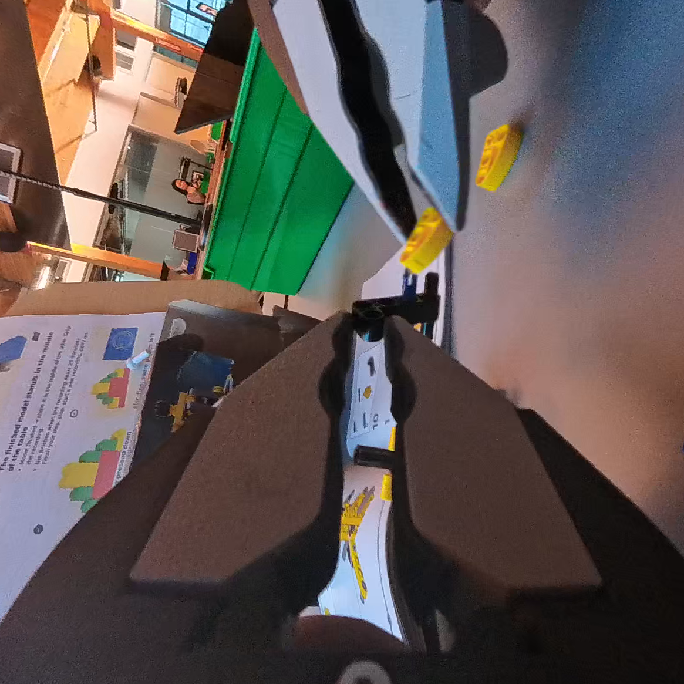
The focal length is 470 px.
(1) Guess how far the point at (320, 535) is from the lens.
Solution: The point at (320, 535) sits about 71 millimeters away.
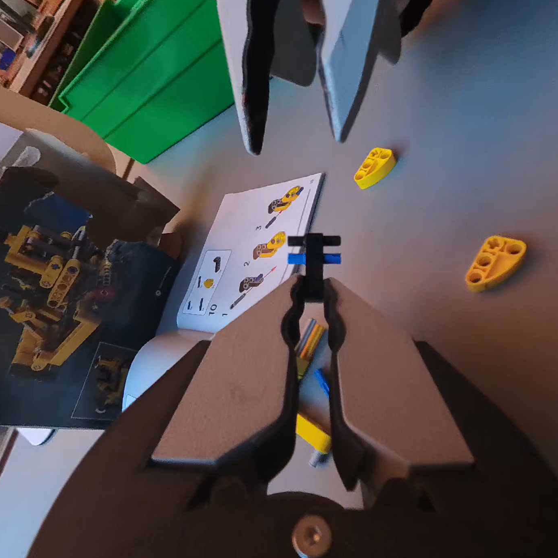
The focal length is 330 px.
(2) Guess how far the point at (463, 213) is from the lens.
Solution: The point at (463, 213) sits about 151 millimeters away.
